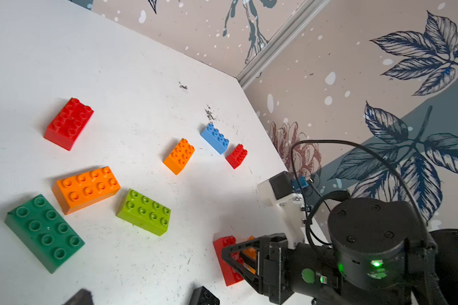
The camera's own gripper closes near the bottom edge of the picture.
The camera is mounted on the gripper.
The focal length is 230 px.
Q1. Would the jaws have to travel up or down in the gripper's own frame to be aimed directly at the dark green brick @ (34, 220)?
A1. down

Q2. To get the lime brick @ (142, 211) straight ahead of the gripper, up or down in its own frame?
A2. down

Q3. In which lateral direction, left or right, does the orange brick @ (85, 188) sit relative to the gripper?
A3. left

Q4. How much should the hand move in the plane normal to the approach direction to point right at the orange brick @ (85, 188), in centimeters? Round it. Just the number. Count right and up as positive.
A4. [-13, -5]

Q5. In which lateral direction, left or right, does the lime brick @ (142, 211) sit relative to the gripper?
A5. left

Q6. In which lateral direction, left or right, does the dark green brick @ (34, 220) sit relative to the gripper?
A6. left

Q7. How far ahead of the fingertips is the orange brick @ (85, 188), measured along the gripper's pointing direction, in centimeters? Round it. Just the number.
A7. 16

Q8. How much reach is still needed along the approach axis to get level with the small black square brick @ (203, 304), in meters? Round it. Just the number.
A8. 0.12

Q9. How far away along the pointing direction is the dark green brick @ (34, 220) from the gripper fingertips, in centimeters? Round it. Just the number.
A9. 10

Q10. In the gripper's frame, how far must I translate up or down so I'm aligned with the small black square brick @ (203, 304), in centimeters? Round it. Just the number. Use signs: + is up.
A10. -18

